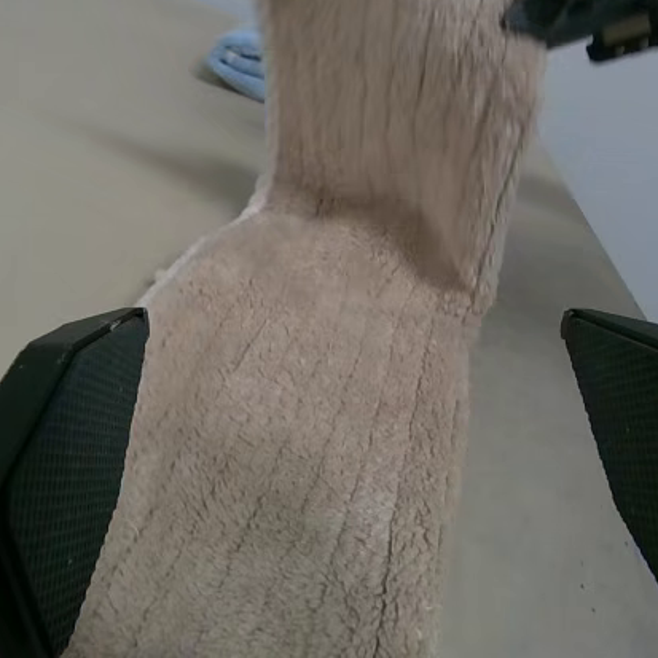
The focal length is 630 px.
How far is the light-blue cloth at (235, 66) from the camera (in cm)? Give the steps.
Real size ≈ 4.3 cm
Endpoints: (233, 31), (237, 91)
Size in pixels = √((237 - 233)² + (91 - 31)²) = 60 px
Distance = focal length · real size / size in pixels = 630 · 4.3 / 60 = 45.1 cm
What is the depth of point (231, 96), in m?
0.46
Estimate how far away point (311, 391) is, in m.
0.19
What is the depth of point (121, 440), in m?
0.09
